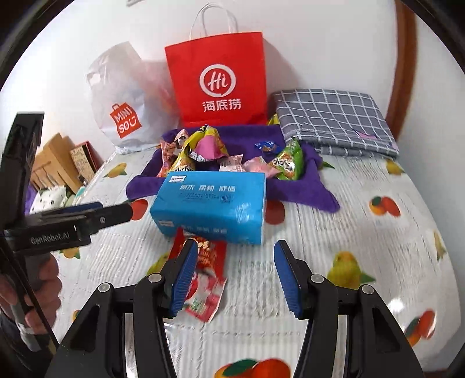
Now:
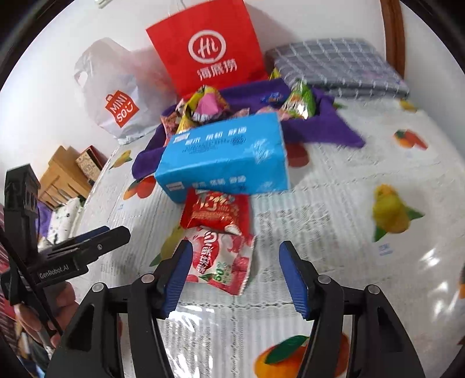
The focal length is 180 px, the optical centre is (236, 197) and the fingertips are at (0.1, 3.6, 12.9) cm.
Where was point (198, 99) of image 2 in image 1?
[198, 139]
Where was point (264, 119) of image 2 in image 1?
[252, 180]
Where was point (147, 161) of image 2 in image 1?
[141, 185]
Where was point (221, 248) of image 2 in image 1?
[198, 286]
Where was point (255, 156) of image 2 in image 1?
[238, 218]
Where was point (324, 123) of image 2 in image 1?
[306, 188]
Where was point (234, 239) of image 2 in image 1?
[210, 280]
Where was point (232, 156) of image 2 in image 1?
[219, 213]
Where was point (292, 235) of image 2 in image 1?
[256, 283]
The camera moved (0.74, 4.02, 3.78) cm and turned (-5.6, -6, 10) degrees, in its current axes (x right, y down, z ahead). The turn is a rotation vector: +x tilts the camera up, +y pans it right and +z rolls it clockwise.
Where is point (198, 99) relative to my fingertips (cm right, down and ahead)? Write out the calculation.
In image 1: (198, 139)
Lens distortion: too large to triangulate
Depth ≈ 26.5 cm
Right of the camera ≈ -6.5 cm
Down from the camera ≈ -16.6 cm
Offset = (right, down, depth) − fingertips = (-6.5, -16.6, 26.5) − (0.1, 3.6, 12.9) = (-6.6, -20.2, 13.6) cm
Would closing now pinch that exact spot? no
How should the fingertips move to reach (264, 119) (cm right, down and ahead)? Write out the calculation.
In image 1: (252, 180)
Lens distortion: too large to triangulate
Depth ≈ 19.5 cm
Right of the camera ≈ 3.3 cm
Down from the camera ≈ -9.2 cm
Offset = (right, down, depth) − fingertips = (3.3, -9.2, 19.5) − (0.1, 3.6, 12.9) = (3.2, -12.8, 6.6) cm
Would closing now pinch that exact spot? no
